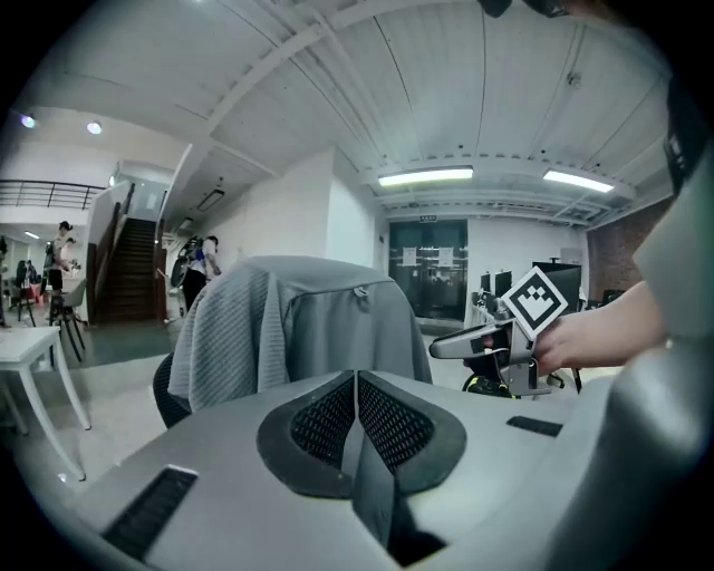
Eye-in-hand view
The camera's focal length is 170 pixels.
(1) Which one is farther, camera-wise: point (293, 316) or point (259, 172)? Format: JSON
Solution: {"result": "point (259, 172)"}
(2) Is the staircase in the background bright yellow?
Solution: No, it's dark brown.
(3) How far is point (468, 214) from where the picture was taken? In m, please. Format: JSON
Solution: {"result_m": 3.03}
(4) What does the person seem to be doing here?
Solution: Possibly handling a jacket draped over a chair, using hand-held grippers.
(5) Give me the depth of the garment seen at (312, 325). In m, please. Format: JSON
Solution: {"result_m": 0.24}
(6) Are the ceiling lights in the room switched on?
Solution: Yes, several are lit.
